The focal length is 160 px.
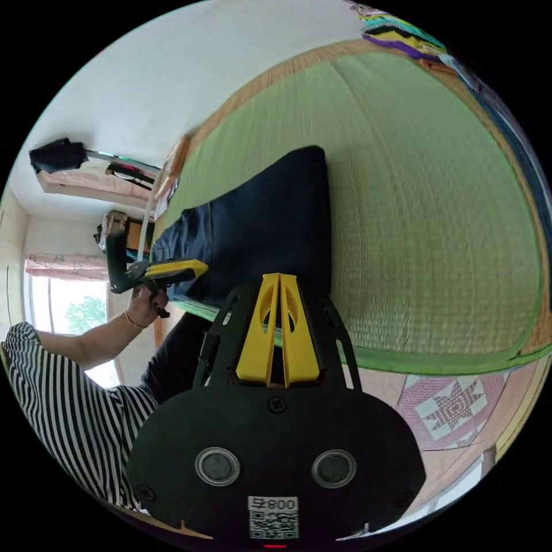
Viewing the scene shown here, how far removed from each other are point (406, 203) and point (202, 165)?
1016mm

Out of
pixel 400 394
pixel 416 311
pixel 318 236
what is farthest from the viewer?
pixel 400 394

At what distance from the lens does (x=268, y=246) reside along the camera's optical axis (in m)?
0.346

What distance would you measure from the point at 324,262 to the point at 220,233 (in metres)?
0.356

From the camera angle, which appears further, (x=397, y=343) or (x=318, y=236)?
(x=318, y=236)

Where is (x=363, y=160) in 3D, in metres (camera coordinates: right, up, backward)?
(0.170, 0.241, -0.242)

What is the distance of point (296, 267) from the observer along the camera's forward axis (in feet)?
0.972

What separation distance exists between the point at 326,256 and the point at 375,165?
210 millimetres

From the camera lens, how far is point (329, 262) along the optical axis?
0.278 meters

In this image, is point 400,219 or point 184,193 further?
point 184,193

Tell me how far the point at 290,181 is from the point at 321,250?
17.2 cm

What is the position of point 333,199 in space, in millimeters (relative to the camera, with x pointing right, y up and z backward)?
(107, 159, -282)

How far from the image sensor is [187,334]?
0.652 m

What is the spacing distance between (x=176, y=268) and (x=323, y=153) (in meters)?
0.508

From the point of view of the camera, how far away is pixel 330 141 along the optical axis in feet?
0.943

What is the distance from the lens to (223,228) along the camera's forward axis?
0.474 metres

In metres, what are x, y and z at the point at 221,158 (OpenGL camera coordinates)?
(-0.268, 0.572, -0.601)

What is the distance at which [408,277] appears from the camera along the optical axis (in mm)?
199

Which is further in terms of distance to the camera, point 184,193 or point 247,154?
point 184,193

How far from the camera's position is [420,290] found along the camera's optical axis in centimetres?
18.6

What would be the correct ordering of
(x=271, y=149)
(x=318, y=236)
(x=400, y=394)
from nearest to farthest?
(x=318, y=236) < (x=271, y=149) < (x=400, y=394)

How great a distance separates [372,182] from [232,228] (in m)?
0.372

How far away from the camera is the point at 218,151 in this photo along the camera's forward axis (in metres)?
0.636
